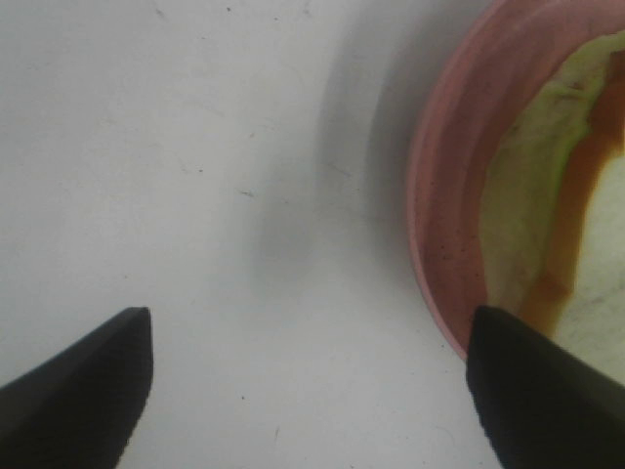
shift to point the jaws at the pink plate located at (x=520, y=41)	Right by 8.9 centimeters, then up by 6.7 centimeters
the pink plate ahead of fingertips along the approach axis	11.5 centimeters
